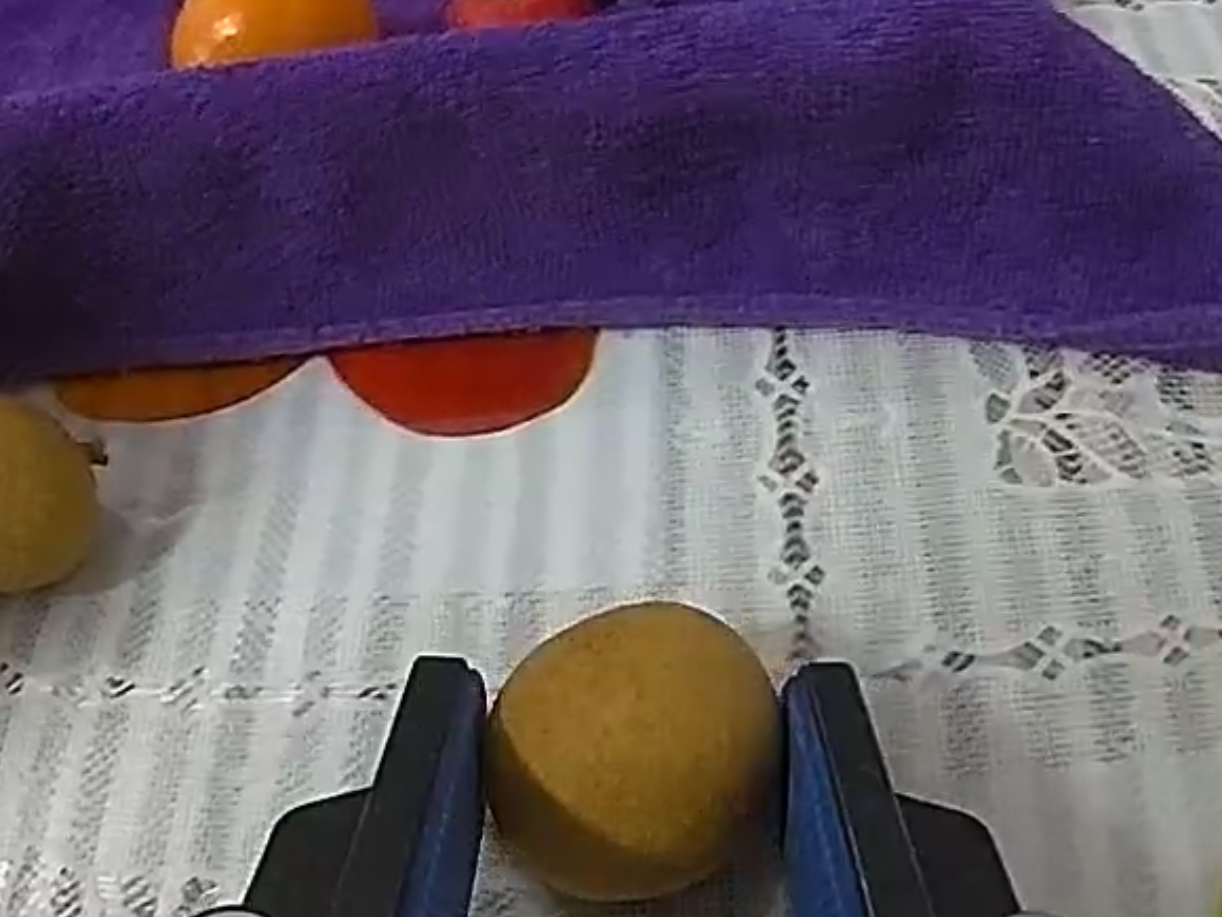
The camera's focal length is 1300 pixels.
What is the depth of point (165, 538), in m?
0.154
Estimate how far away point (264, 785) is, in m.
0.130
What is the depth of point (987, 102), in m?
0.145
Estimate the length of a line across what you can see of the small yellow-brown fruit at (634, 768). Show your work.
True size: about 2.7 cm
Opposite edges: (634, 603), (634, 905)
Apparent size = 905 - 603 = 302 px
